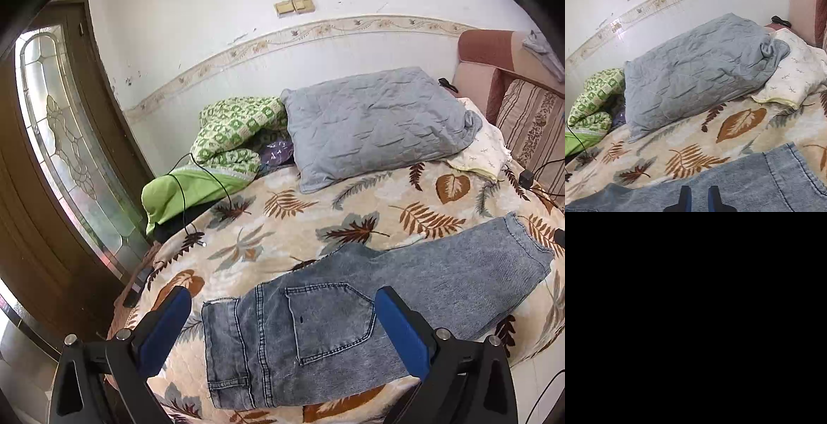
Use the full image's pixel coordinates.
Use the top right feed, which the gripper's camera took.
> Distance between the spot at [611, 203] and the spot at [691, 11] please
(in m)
About 0.977 meters.
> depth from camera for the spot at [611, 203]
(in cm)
Looks like 33.7 centimeters.
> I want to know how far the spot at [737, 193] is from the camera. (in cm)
Looks like 24.4 centimeters.
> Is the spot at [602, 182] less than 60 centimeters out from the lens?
yes
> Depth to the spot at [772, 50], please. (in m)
Depth: 0.516 meters.
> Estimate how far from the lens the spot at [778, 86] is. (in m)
Around 0.487 meters.
